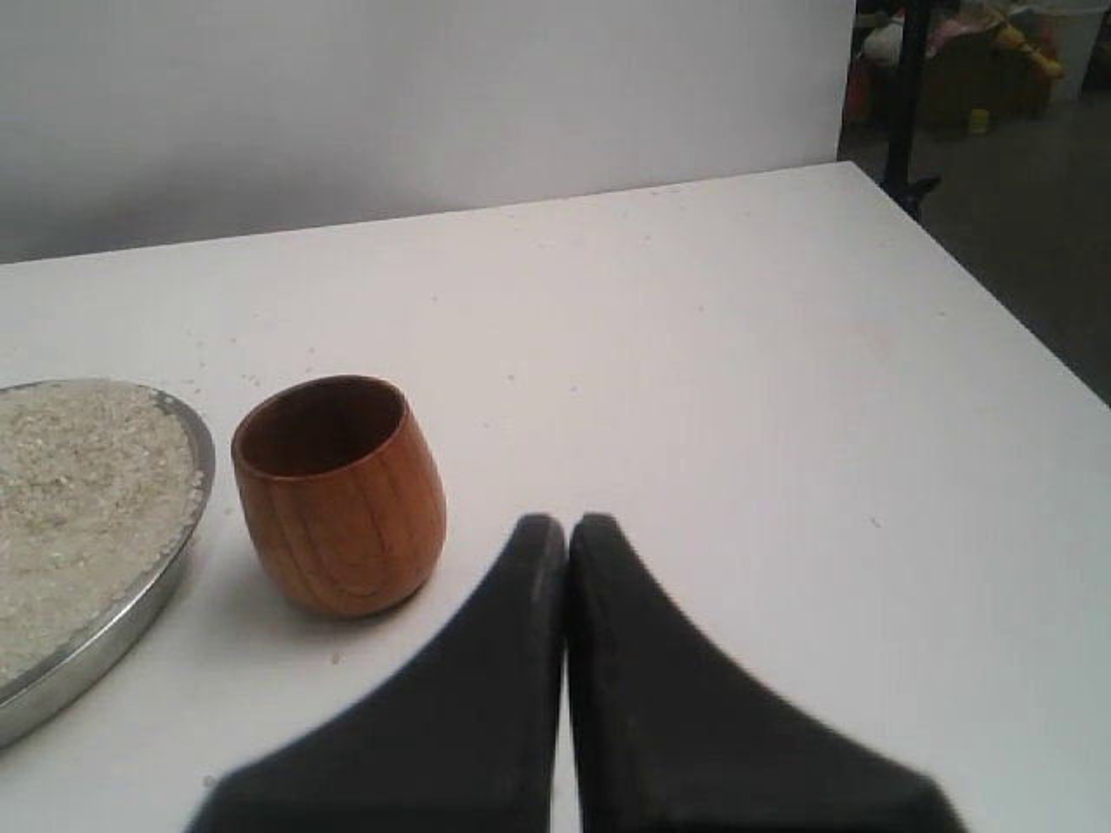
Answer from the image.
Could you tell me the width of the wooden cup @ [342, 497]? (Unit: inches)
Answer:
2.9 in wide.
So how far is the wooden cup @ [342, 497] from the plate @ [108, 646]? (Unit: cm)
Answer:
Somewhere around 11.0 cm.
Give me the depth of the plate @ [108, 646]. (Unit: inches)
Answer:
That's 12.8 in.
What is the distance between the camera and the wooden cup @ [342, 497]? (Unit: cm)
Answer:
30.8 cm from the camera.
